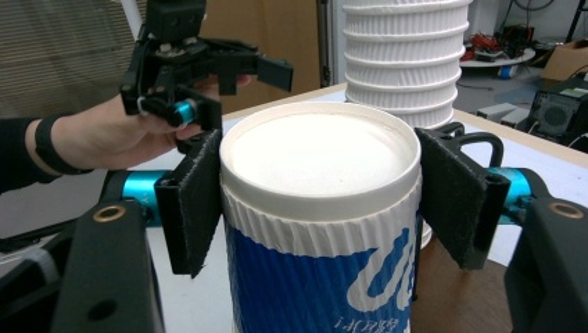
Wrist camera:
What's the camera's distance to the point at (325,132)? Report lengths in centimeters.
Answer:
10.0cm
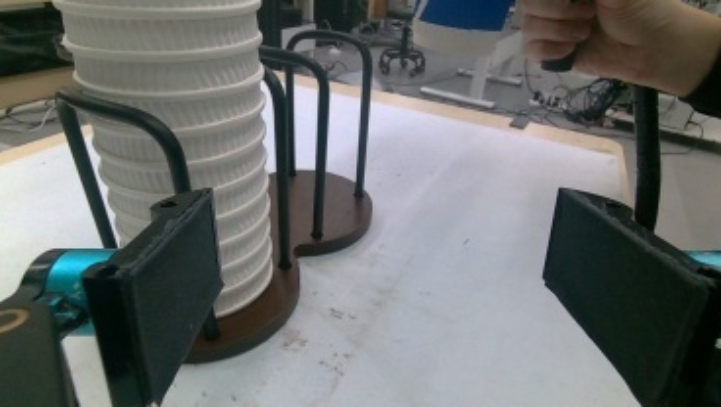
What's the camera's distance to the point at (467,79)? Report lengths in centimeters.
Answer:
315.3cm
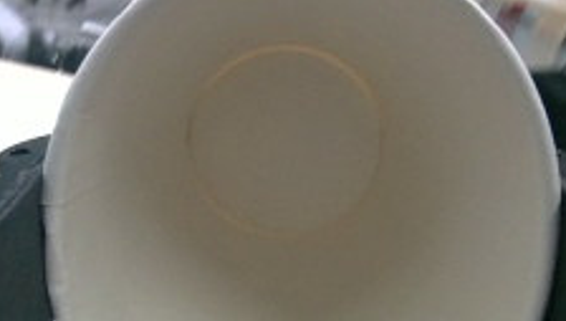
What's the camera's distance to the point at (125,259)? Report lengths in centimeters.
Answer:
9.4cm
